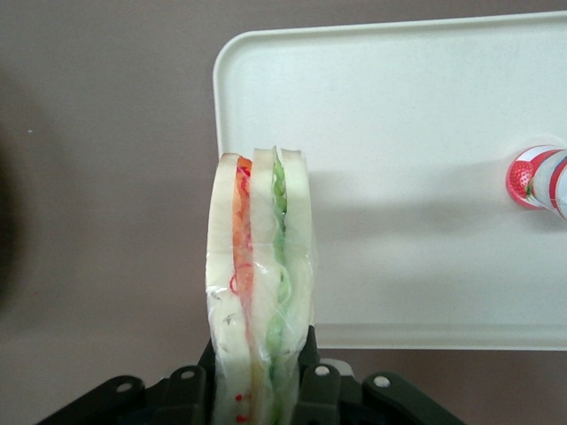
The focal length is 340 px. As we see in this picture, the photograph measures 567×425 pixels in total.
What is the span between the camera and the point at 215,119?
28.5 cm

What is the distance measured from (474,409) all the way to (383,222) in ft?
0.655

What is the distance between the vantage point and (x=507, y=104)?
26.3 centimetres

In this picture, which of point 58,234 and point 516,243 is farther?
point 58,234

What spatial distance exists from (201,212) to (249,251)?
0.584ft

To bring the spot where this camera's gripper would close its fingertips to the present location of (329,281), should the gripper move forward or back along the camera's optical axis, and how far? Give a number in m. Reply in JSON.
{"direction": "forward", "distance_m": 0.139}

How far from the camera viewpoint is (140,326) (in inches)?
13.05

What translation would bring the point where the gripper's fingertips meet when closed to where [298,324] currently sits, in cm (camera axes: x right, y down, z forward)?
(1.7, -1.0, -2.8)

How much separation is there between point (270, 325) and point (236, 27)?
23.8 cm

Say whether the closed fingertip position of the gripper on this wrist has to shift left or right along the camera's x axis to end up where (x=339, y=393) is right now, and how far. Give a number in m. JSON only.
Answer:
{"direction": "right", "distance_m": 0.028}

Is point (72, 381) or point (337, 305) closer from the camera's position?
point (337, 305)

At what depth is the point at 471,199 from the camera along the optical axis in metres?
0.279

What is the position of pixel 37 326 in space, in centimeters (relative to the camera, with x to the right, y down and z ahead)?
(-24.8, 10.8, 34.1)

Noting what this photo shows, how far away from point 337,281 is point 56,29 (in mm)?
314

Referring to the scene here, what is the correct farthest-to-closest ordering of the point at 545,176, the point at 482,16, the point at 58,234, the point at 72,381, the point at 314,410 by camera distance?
the point at 72,381 > the point at 58,234 > the point at 482,16 > the point at 545,176 > the point at 314,410

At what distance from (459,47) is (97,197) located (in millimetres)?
323

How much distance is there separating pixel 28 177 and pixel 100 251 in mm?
91

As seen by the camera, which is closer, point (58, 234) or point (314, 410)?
point (314, 410)

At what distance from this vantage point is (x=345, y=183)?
0.931ft

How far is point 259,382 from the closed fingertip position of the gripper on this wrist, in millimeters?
44

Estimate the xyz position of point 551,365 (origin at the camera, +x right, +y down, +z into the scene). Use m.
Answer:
(0.234, 0.130, 0.302)

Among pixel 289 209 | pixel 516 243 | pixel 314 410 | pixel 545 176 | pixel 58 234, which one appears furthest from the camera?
pixel 58 234

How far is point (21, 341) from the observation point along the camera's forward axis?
1.136 ft

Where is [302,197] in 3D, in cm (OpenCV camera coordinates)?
(0.7, -0.9, 15.7)

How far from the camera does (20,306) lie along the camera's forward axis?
1.107 feet

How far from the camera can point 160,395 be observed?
0.353ft

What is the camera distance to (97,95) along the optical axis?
288mm
